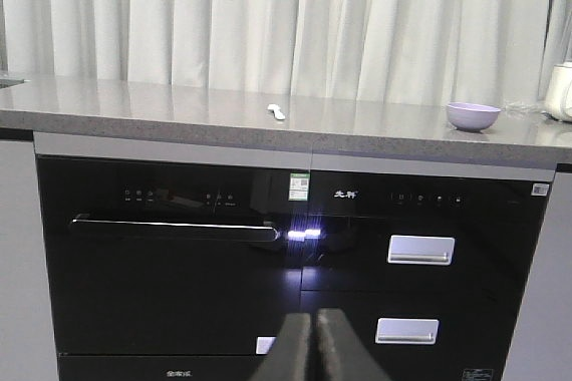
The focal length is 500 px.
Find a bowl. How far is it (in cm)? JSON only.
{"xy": [474, 117], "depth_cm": 119.7}
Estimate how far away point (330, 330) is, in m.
0.105
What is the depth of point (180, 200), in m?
1.111
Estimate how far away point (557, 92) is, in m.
1.541
